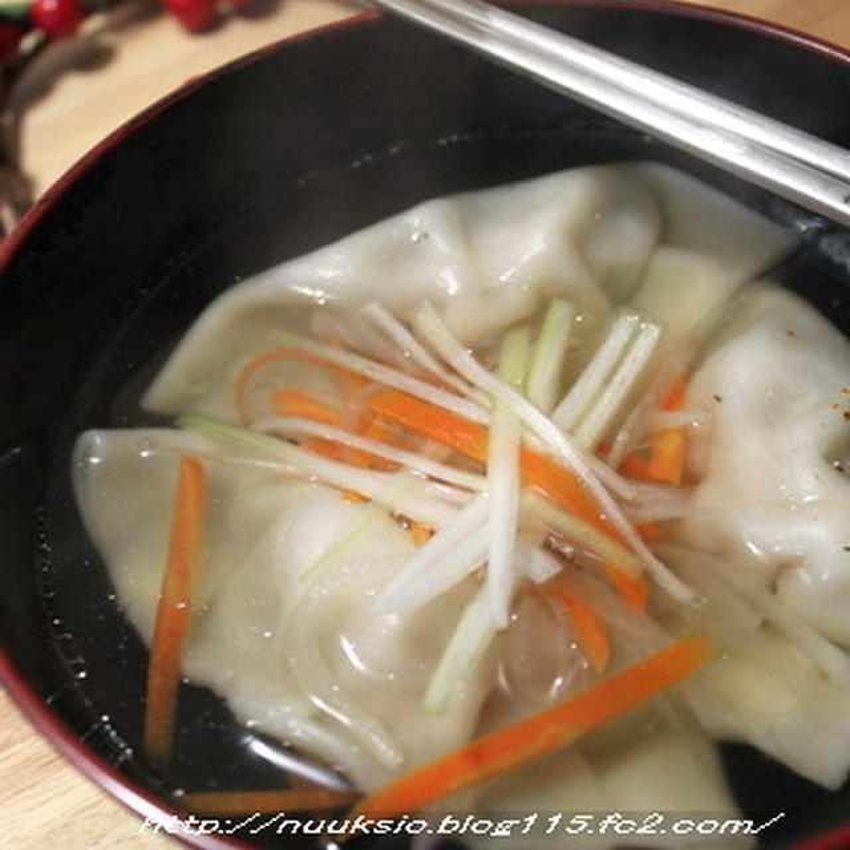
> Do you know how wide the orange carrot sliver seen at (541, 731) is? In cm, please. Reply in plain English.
The real-world width of the orange carrot sliver seen at (541, 731) is close to 0.4 centimetres.
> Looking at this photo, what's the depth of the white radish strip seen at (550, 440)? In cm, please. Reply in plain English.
The image puts the white radish strip seen at (550, 440) at a depth of 19.5 centimetres.
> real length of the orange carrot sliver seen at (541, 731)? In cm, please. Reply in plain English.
The real-world length of the orange carrot sliver seen at (541, 731) comes to approximately 4.3 centimetres.
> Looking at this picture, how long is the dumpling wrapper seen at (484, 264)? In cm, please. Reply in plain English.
In real life, the dumpling wrapper seen at (484, 264) is about 8.8 centimetres long.
